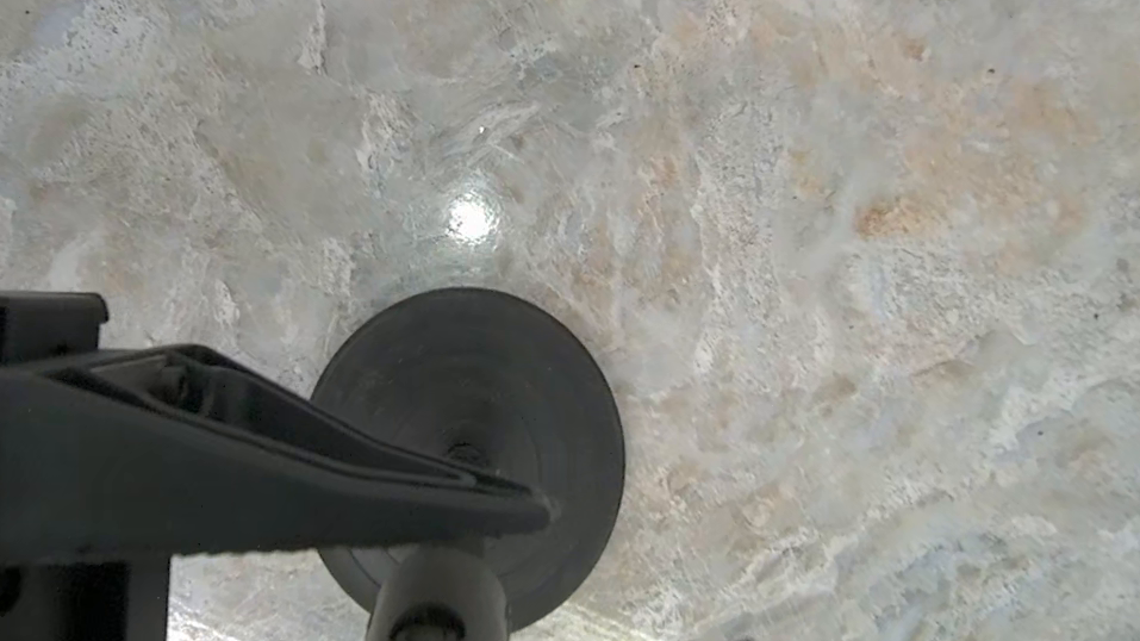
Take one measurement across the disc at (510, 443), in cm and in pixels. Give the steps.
Physical size ~ 11.1 cm
Edges: (391, 306), (602, 549)
Apparent size = sqrt((602 - 391)**2 + (549 - 306)**2) = 322 px
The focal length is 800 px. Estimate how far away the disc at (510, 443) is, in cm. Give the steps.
Depth = focal length * physical size / apparent size = 800 * 11.1 / 322 = 27.6 cm
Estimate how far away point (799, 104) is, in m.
0.30
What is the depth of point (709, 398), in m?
0.30
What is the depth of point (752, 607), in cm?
29.6
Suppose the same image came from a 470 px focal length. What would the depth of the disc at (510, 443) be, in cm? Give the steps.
Depth = focal length * physical size / apparent size = 470 * 11.1 / 322 = 16.2 cm
